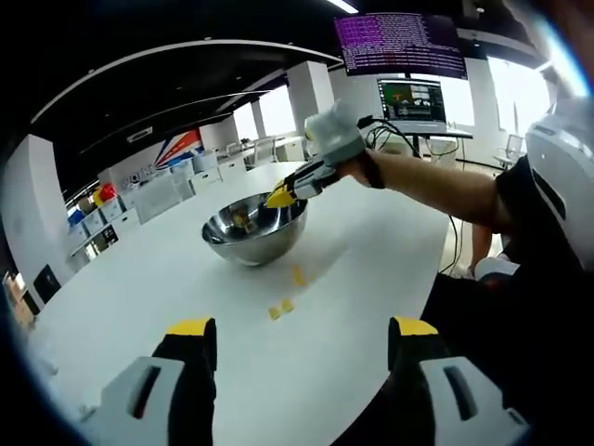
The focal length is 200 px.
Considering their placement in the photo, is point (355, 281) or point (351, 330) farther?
point (355, 281)

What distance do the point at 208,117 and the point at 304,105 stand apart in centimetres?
390.4

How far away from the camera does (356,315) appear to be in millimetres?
224

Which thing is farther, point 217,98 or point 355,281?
point 217,98

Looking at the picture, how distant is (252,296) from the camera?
0.29 m

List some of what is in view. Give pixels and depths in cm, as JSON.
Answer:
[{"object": "table", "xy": [371, 251], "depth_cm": 32.9}]

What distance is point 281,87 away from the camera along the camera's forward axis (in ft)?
15.47

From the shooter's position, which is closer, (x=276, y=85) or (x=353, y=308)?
(x=353, y=308)

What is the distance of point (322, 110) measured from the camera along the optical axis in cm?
387.2

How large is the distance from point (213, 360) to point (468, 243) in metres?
1.83

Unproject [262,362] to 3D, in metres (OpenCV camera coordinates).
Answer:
(-0.048, 0.158, 0.185)

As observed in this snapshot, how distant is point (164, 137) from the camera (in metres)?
5.56

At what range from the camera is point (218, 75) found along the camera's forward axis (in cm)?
307.9

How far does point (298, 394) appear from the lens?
5.74 inches

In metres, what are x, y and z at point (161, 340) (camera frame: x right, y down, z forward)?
(-0.229, 0.183, 0.212)

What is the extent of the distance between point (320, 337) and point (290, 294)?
9.0 centimetres

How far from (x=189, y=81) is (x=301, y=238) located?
455.3 cm

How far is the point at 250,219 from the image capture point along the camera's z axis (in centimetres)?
39.0
